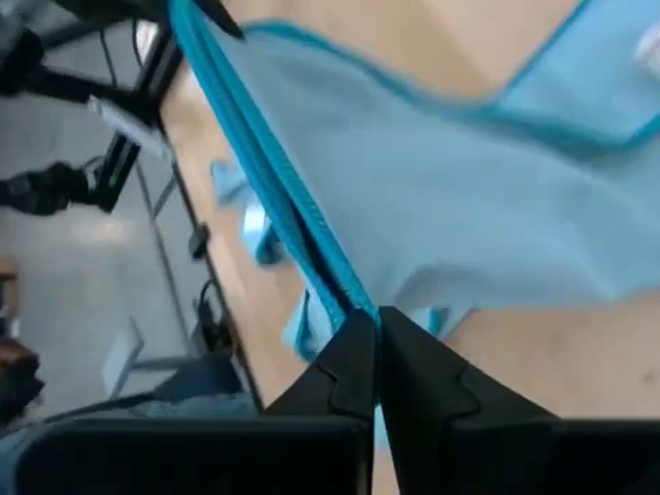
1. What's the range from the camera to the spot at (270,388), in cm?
It's about 49.3 cm away.
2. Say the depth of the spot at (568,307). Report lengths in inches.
That's 11.3 in.
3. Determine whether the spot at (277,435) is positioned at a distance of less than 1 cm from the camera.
no
